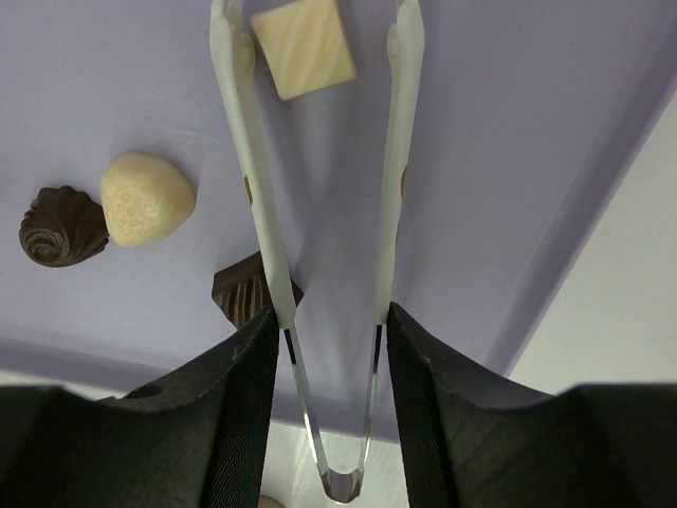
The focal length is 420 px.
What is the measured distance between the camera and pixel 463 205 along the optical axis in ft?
0.50

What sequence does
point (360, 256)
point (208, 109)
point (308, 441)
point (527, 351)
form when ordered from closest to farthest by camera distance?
point (208, 109), point (360, 256), point (527, 351), point (308, 441)

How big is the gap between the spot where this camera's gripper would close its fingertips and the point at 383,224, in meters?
0.04

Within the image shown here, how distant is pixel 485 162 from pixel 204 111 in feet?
0.32

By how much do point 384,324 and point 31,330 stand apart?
0.15 m

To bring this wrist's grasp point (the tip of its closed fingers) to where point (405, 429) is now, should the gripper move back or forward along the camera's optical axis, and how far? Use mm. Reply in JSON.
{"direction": "back", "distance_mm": 44}

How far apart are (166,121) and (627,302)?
0.20 m

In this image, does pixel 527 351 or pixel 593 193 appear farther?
pixel 527 351

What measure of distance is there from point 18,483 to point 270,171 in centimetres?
12.5

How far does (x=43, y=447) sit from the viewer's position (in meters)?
0.03

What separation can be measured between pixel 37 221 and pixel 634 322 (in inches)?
9.48

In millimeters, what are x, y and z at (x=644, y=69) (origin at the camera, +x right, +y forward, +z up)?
(100, 132, 60)

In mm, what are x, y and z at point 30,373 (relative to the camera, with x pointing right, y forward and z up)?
(-134, 178, -51)

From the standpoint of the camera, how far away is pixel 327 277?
167 mm

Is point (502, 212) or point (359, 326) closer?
point (502, 212)

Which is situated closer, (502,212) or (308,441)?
(502,212)

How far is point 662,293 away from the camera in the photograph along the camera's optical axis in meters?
0.17

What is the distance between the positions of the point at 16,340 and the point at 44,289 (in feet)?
0.11

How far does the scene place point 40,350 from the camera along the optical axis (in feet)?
0.60

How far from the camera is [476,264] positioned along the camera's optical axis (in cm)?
16.4

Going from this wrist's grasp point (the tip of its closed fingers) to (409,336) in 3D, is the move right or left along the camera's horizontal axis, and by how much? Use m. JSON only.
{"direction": "right", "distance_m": 0.021}

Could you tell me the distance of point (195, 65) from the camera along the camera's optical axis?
132 millimetres

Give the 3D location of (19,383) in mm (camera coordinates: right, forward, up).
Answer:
(-151, 195, -61)

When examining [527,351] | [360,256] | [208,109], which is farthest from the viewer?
[527,351]

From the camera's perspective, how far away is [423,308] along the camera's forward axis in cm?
17.4

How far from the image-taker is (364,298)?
0.563 ft

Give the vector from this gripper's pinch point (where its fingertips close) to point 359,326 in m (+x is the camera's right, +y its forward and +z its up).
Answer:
(0.011, 0.029, -0.010)
